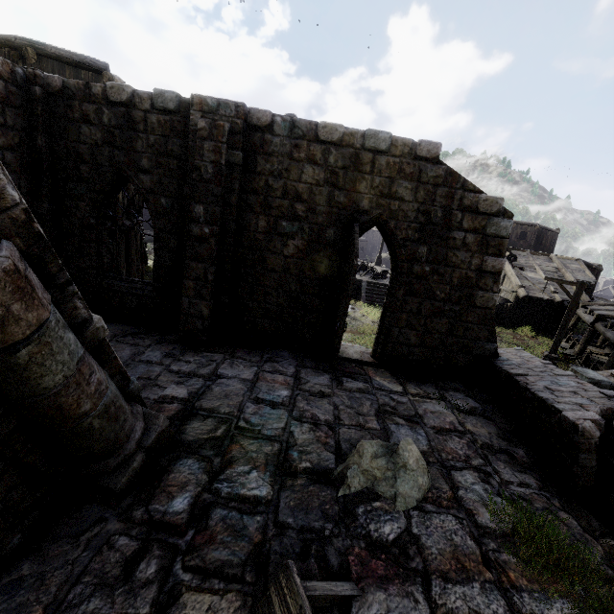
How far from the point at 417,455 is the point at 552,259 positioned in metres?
29.4

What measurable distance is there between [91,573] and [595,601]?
563 centimetres

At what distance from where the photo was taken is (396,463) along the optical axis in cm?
496

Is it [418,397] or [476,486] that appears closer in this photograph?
[476,486]

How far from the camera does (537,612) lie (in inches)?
137

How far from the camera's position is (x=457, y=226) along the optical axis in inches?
309

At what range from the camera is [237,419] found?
5.71m

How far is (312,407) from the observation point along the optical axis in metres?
6.50

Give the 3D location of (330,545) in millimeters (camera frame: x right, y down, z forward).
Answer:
(292, 2964, 3816)

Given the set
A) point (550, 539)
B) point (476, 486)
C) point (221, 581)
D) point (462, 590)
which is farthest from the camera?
point (476, 486)

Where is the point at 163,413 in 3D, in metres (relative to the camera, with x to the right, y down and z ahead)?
(-2.59, 1.91, 5.54)

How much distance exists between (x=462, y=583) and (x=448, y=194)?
748cm

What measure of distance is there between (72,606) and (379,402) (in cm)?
580

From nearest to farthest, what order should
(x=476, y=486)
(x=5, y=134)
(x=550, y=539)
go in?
1. (x=550, y=539)
2. (x=476, y=486)
3. (x=5, y=134)

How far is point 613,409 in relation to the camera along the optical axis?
539 centimetres

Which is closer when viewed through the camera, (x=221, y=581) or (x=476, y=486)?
(x=221, y=581)

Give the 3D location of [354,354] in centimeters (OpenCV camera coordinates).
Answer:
(144, 144, 930)

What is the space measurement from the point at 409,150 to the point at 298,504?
769 centimetres

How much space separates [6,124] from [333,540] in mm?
10605

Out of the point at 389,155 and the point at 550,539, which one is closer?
the point at 550,539

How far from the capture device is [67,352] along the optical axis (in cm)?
272

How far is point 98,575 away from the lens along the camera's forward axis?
10.3ft

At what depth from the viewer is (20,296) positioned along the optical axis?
7.25 ft
